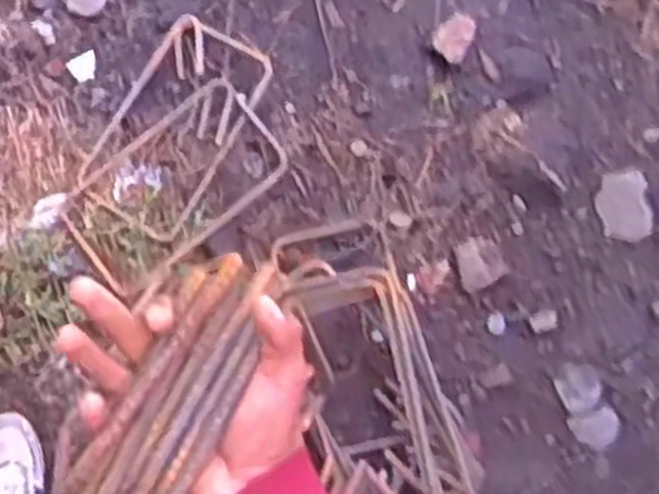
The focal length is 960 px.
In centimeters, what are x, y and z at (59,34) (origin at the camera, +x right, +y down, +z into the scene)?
(-42.1, -33.0, 142.6)

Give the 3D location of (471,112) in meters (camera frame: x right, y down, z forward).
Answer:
(0.208, -0.208, 1.509)

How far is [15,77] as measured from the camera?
4.611 ft

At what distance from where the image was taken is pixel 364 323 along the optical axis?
1.433 meters

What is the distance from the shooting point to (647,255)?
1539 millimetres

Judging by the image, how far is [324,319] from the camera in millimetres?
1487

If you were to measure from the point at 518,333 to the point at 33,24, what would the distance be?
869 millimetres

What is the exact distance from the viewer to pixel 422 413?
4.453 ft

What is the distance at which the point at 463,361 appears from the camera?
1.496 m

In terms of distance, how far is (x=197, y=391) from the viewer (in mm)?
542

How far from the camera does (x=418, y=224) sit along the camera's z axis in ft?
4.883

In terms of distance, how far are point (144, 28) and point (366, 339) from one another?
0.579 metres

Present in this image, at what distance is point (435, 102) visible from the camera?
1.507 m

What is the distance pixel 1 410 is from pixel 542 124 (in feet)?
2.991

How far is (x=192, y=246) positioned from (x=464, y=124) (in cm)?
45.7

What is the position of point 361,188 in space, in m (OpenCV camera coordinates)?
(0.040, -0.092, 1.481)
